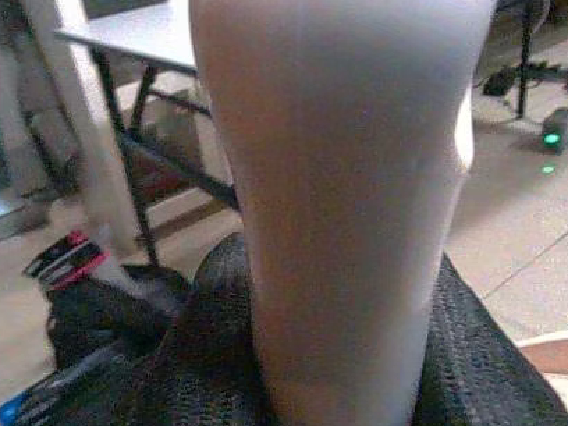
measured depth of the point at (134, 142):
42.0 inches.
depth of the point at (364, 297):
2.1 inches.
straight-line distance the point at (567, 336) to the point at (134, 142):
31.2 inches.
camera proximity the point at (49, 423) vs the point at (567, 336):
The point at (567, 336).
